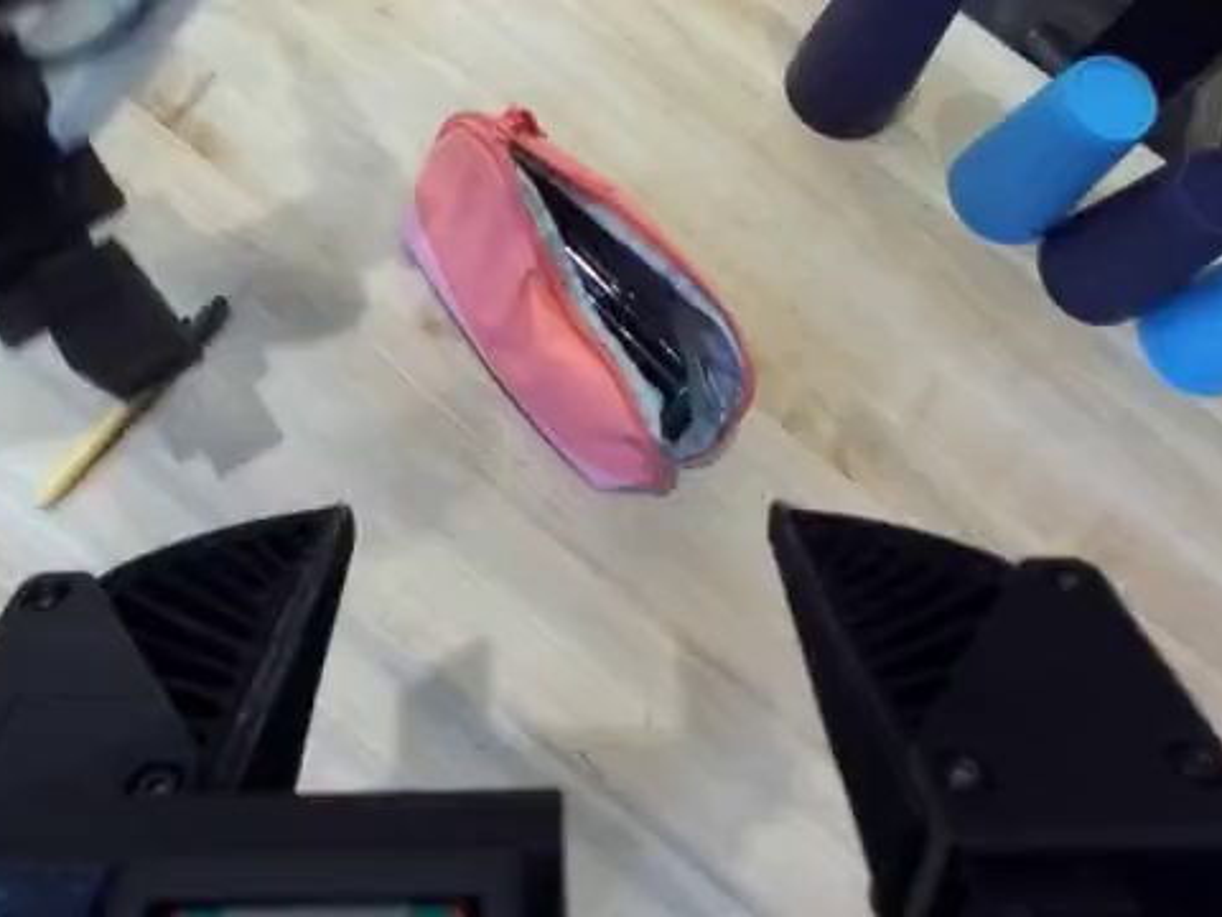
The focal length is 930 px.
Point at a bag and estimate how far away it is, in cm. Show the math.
Position in the image: (576, 319)
Edge pixels: (433, 145), (711, 457)
Size in pixels = sqrt((711 - 433)^2 + (457 - 145)^2) = 418 px
Actual size: about 22.5 cm
Distance from the camera = focal length * actual size / size in pixels = 930 * 22.5 / 418 = 50.1 cm
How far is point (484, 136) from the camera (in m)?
0.470
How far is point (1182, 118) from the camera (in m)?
1.576
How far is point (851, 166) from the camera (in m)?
0.590
